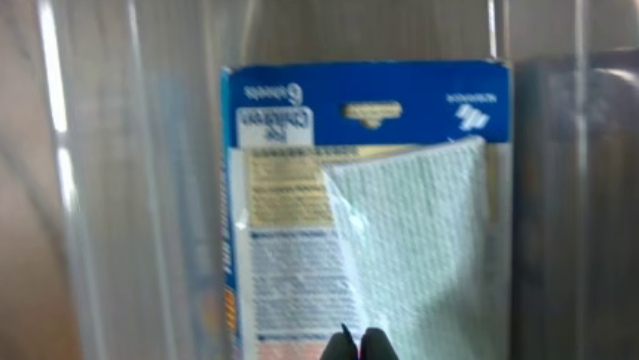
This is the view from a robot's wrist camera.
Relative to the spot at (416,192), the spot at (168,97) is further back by 4.9 centimeters.
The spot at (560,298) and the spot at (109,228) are 19.6 centimeters apart.
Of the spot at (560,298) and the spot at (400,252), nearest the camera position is the spot at (400,252).
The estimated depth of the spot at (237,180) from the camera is 17.4 centimeters.
